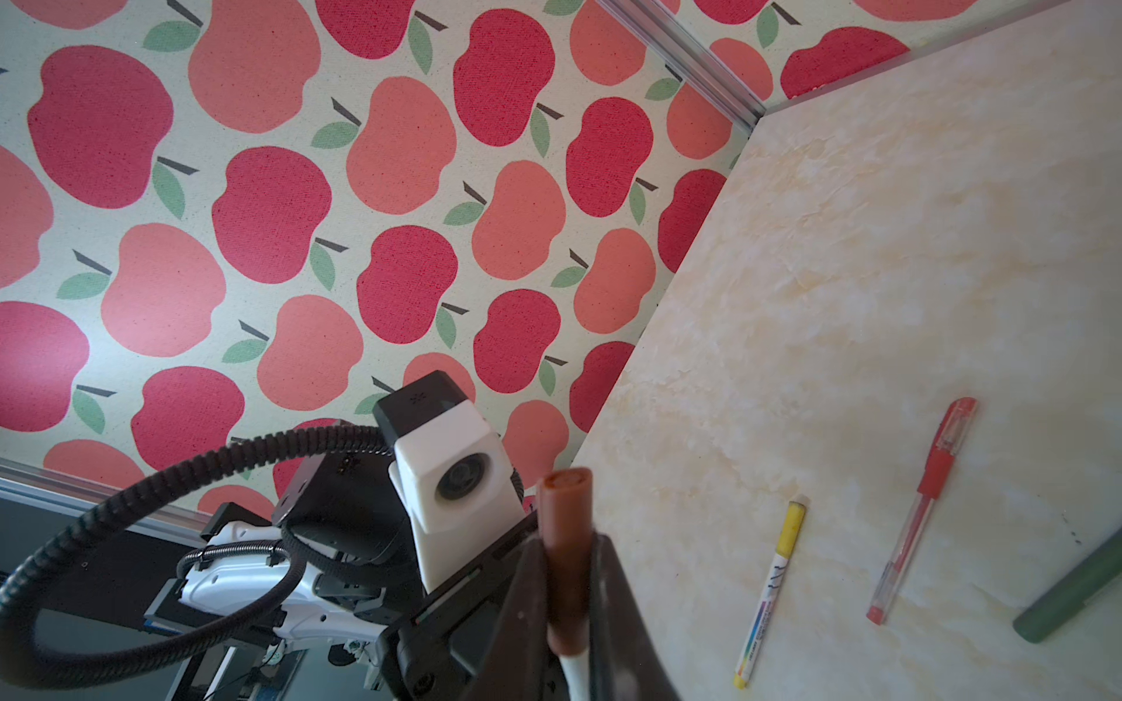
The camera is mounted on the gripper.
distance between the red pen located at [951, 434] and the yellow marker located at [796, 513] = 118 millimetres
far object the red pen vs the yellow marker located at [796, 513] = the yellow marker
